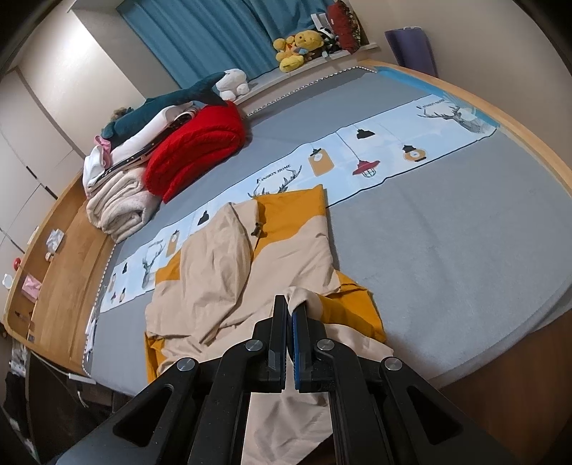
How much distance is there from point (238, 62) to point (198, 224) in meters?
1.673

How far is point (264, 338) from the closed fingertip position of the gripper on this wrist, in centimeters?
4.6

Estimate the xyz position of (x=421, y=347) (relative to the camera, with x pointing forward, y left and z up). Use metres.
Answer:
(0.244, -0.191, -0.148)

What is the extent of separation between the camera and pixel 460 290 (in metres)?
0.252

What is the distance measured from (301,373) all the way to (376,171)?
50.3 centimetres

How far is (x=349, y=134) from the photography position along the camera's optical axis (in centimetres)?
61.0

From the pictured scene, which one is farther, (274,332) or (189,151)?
(189,151)

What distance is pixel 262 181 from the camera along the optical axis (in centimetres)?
68.0

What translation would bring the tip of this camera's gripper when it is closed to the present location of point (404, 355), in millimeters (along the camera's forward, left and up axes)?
(121, -167, -124)

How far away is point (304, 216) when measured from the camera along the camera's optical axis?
47.4 cm

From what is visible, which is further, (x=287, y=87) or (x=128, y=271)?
(x=287, y=87)

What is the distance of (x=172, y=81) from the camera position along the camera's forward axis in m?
1.389

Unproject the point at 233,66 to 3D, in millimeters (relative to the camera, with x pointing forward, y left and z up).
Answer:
(1450, 466, 1560)

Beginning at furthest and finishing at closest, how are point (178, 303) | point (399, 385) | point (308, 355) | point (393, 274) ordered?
point (178, 303) > point (393, 274) > point (308, 355) > point (399, 385)

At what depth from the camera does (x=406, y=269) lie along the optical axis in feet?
1.053

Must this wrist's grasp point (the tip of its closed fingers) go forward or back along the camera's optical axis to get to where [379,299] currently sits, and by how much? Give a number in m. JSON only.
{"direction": "forward", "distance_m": 0.190}

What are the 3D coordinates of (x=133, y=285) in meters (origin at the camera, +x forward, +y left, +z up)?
(0.770, 0.658, -0.186)

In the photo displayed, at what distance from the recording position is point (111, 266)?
1086mm

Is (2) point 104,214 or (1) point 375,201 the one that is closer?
(1) point 375,201

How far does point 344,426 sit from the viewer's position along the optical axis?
0.042 m

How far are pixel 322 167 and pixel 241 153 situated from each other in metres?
0.486

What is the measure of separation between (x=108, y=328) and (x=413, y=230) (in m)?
1.218

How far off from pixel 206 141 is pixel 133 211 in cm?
60.8

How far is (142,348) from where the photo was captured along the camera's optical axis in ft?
1.728

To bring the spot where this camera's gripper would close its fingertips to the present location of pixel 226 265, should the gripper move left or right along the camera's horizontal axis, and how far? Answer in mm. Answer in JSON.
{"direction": "left", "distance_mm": 136}

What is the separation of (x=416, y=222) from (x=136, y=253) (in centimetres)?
114.8

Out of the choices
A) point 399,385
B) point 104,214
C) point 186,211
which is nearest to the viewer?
point 399,385
